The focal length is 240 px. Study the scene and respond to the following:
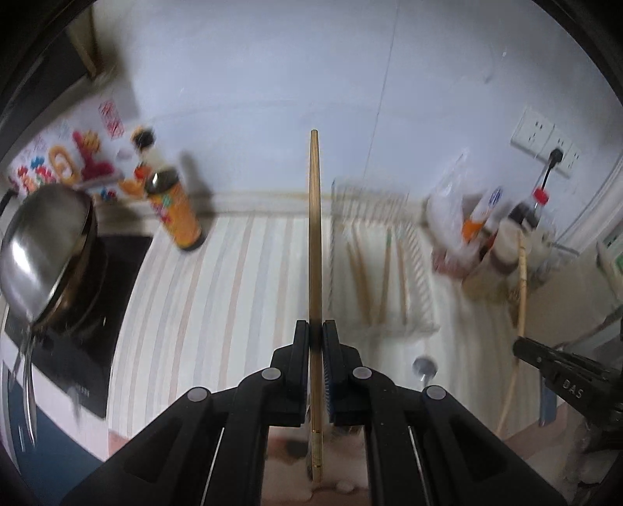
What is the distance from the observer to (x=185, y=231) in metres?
0.38

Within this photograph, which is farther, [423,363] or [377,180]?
[377,180]

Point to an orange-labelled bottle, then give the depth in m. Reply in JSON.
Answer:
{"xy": [175, 210], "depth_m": 0.331}

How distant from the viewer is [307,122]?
31.6 cm

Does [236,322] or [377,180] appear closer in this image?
[236,322]

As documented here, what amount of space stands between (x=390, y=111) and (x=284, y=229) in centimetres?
29.0

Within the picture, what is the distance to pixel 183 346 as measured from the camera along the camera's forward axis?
1.063 feet

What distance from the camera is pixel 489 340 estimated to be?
345 millimetres

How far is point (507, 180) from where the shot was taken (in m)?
0.35

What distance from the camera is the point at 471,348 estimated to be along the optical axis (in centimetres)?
33.9

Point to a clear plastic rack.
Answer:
[384,273]

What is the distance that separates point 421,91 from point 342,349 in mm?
355

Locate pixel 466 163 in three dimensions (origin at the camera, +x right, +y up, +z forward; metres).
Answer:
(0.282, 0.184, 0.340)

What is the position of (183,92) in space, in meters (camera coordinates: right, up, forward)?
(-0.196, 0.261, 0.251)

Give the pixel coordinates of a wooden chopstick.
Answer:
(314, 234)

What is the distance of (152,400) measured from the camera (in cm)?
26.8

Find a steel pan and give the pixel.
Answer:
[47, 249]

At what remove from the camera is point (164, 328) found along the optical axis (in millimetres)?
336

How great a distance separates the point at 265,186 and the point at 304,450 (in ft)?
1.48

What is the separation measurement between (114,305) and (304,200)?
43.8cm

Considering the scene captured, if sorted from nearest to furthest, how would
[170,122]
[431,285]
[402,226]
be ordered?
[170,122] < [431,285] < [402,226]
